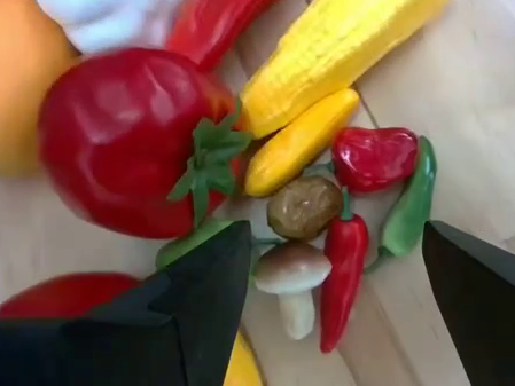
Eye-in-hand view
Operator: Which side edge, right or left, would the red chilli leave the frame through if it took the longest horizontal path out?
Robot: left
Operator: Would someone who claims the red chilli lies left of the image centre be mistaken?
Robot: yes
